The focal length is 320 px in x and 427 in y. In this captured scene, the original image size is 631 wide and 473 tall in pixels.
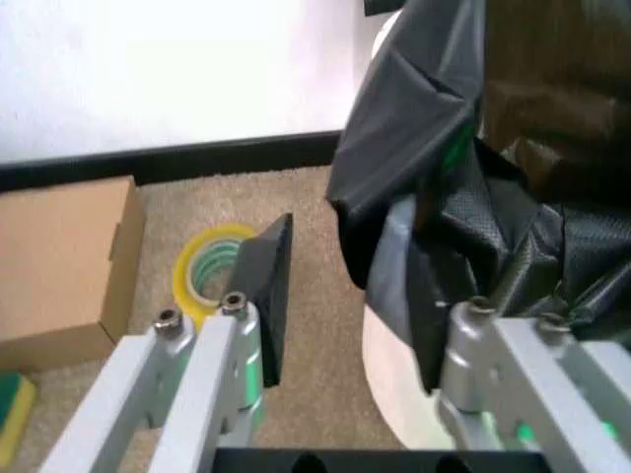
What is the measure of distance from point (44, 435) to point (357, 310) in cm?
36.3

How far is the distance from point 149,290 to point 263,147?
24.7 cm

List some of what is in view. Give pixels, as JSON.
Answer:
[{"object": "bag", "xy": [462, 188]}]

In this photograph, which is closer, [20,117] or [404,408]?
[404,408]

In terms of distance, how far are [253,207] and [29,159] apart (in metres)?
0.35

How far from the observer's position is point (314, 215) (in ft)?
1.70

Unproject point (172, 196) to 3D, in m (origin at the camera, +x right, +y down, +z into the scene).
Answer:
(-0.239, -0.057, 0.531)

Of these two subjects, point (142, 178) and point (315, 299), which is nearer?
point (315, 299)

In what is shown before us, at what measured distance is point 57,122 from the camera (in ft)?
1.54

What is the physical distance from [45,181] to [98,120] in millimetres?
127

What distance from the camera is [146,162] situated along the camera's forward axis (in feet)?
1.73

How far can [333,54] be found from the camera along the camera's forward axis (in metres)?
0.48

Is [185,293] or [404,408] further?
[185,293]

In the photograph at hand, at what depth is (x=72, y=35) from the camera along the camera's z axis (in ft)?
1.35

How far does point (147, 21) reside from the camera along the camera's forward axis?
0.41 meters

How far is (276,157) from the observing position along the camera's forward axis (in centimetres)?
55.8

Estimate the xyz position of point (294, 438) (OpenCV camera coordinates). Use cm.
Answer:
(-2.2, 15.8, 34.1)

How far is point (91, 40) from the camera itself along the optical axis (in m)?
0.42
